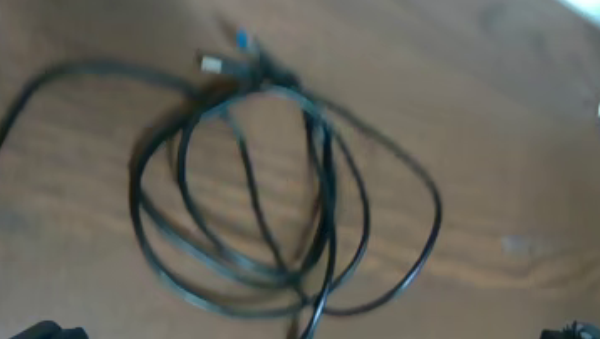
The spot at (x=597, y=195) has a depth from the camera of 23.5 inches.
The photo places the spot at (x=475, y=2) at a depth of 20.6 inches.
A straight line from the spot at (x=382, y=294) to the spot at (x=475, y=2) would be 12.1 inches long.
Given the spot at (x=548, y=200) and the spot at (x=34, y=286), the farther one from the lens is the spot at (x=548, y=200).
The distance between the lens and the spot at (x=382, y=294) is 15.2 inches.
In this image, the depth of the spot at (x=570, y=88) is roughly 23.8 inches.
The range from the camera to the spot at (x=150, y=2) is 12.7 inches.
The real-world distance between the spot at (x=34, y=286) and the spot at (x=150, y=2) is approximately 6.7 inches.
